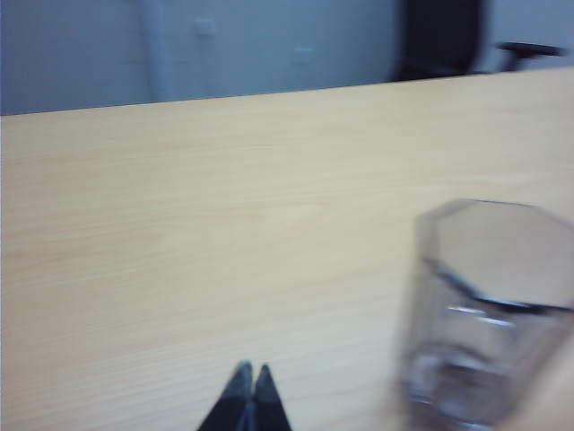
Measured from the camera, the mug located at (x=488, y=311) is 6 inches away.
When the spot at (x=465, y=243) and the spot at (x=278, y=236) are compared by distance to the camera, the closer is the spot at (x=465, y=243).
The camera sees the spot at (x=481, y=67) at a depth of 79 inches.
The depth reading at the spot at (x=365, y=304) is 12 inches.
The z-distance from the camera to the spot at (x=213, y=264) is 13 inches.
